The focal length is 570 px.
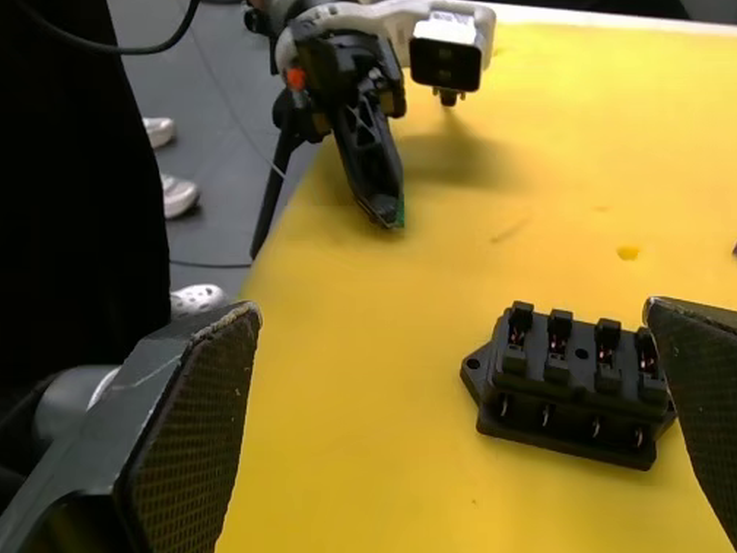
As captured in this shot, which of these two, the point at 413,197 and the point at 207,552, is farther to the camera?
the point at 413,197

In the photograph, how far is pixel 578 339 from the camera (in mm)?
210

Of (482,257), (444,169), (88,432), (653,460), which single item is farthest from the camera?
(444,169)

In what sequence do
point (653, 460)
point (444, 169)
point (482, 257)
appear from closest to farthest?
point (653, 460) < point (482, 257) < point (444, 169)

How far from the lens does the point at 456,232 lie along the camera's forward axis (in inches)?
11.80

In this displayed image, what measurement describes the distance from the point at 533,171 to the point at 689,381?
0.272m

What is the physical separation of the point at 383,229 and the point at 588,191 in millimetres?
124

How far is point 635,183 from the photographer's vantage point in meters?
0.329

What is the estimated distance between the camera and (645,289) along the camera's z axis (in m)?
0.264

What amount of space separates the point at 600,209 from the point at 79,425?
29.9 cm

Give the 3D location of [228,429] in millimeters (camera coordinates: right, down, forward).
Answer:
(-21, 23, 86)

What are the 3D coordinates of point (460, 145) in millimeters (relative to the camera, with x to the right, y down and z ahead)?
(60, -85, 365)

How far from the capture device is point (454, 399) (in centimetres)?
22.5

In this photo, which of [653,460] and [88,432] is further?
[653,460]

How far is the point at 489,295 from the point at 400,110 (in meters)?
0.126

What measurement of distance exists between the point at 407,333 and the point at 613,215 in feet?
0.471

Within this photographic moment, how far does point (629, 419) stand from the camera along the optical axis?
0.194 m

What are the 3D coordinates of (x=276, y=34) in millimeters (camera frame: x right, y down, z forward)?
(-56, -149, 354)

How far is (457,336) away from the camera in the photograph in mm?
247

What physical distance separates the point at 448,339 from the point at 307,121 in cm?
16.2

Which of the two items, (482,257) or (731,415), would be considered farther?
(482,257)

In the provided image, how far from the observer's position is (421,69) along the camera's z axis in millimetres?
331

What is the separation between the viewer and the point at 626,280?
0.268 metres
